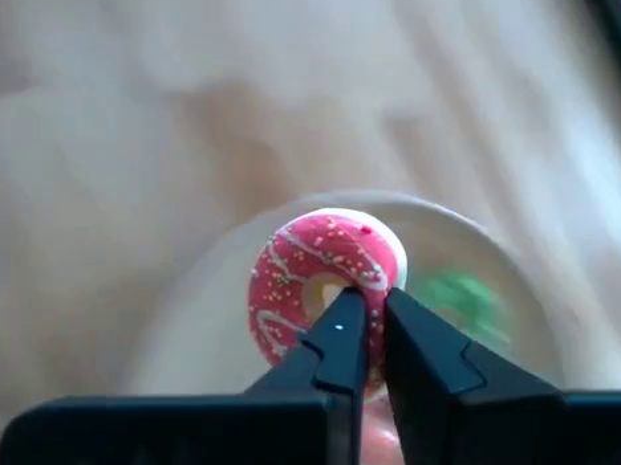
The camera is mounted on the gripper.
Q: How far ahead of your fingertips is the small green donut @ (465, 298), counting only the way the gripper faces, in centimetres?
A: 8.1 centimetres
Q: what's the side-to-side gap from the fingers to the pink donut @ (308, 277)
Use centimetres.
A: 1.8 centimetres to the left
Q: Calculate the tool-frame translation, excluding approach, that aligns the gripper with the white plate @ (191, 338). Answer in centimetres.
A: 7.2 centimetres to the left, 5.0 centimetres down
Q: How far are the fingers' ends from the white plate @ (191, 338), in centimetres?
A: 10.3 centimetres
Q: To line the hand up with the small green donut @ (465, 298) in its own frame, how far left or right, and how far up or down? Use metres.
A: 0.049 metres to the right, 0.045 metres down
